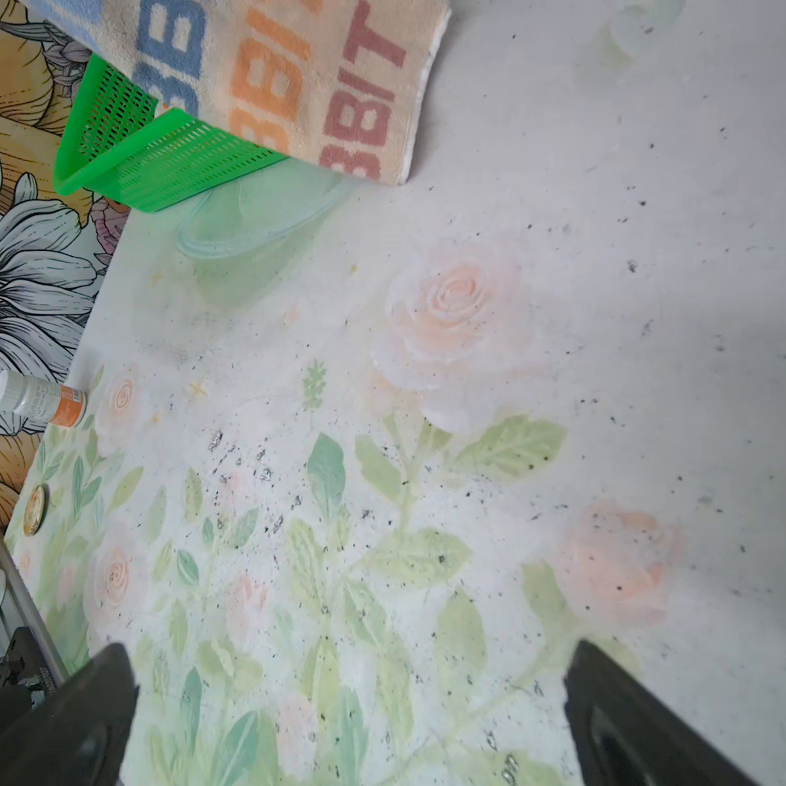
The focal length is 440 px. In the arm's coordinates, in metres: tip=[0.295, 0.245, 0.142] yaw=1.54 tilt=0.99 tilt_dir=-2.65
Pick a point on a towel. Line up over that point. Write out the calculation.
Towel: pixel (306, 74)
Where the gripper would land: (525, 624)
Offset right in the picture ≈ -0.072 m
Offset up in the picture ≈ 0.299 m
Picture right, in the arm's axes = (cos(yaw), sin(yaw)) = (cos(1.54), sin(1.54)) = (0.031, 1.000)
Picture up, in the arm's axes = (-sin(yaw), cos(yaw)) = (-1.000, 0.031)
Move = offset right · picture right + offset up · picture up = -0.072 · (0.031, 1.000) + 0.299 · (-1.000, 0.031) = (-0.301, -0.063) m
Goal = tip + move = (0.295, 0.245) + (-0.301, -0.063) = (-0.006, 0.182) m
Length of the move = √((-0.301)² + (-0.063)²) = 0.308 m
Already lined up (within 0.02 m)? 0.308 ≥ 0.02, so no
